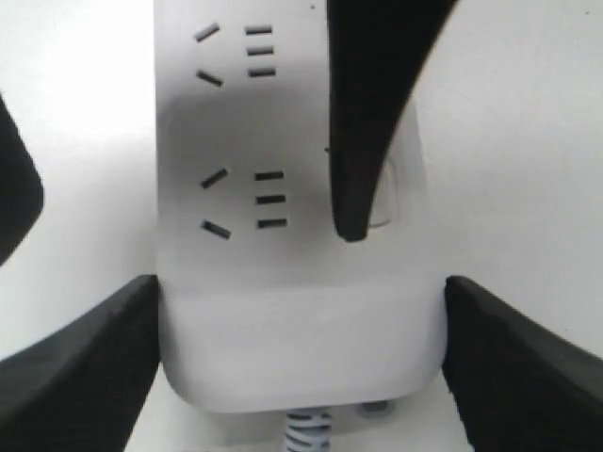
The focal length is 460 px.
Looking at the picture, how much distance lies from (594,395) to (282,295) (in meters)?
0.06

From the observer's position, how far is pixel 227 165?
0.370 feet

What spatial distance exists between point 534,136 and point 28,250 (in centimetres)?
16.3

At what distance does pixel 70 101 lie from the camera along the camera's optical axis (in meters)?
0.16

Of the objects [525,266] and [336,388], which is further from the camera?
[525,266]

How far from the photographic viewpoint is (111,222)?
5.79 inches

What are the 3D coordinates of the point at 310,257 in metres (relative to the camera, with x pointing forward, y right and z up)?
(0.109, 0.002, -0.012)

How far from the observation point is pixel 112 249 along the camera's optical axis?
145mm

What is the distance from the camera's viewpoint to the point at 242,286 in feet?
0.35

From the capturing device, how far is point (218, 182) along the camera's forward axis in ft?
0.37

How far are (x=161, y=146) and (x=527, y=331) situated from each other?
9.0cm

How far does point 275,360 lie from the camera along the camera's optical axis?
106 millimetres

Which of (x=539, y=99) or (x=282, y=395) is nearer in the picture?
(x=282, y=395)

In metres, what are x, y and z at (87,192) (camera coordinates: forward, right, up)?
(0.149, -0.068, 0.004)

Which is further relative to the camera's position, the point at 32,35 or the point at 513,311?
the point at 32,35

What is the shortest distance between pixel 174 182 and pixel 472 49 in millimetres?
108

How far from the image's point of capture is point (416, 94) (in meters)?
0.15

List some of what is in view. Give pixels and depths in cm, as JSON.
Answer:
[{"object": "power strip", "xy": [301, 321], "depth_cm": 10.7}, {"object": "switch", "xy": [388, 201], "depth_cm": 11.3}]
